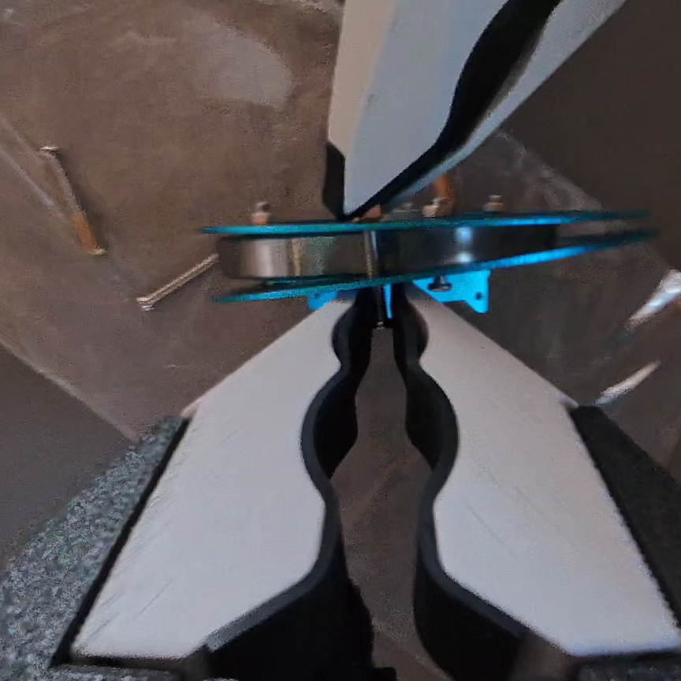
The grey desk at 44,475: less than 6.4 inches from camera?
No
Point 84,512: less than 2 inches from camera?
No
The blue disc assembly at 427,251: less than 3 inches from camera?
No
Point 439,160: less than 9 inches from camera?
Yes
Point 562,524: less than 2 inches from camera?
No
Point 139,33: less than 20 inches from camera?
Yes
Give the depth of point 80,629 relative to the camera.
2.7 inches
